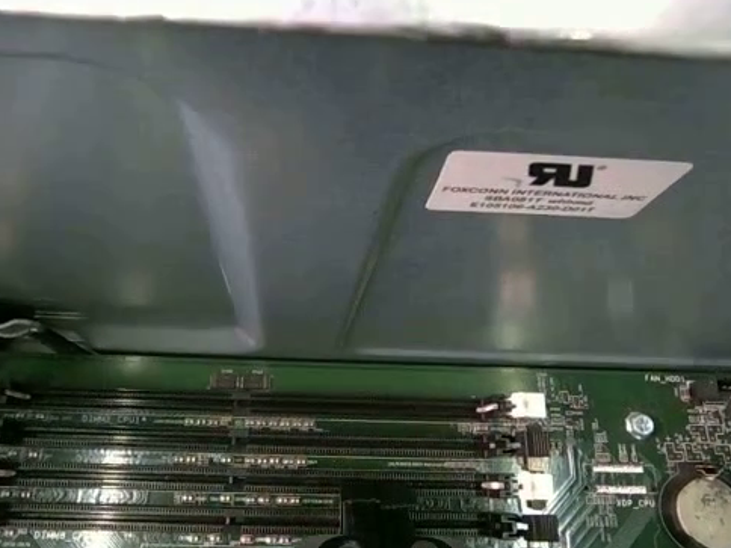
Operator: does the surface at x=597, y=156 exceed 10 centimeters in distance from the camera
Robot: Nope
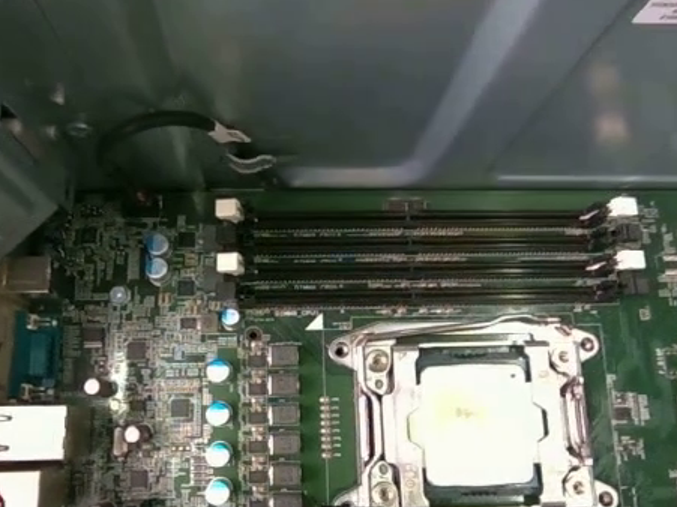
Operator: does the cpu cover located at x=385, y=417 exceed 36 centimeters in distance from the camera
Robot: Nope
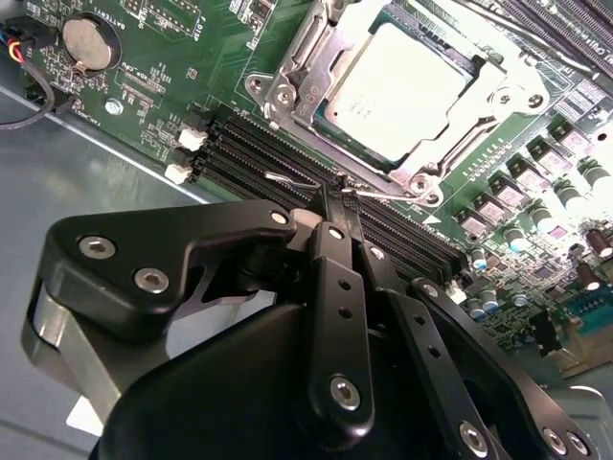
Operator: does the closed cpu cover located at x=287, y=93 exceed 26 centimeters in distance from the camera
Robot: Nope
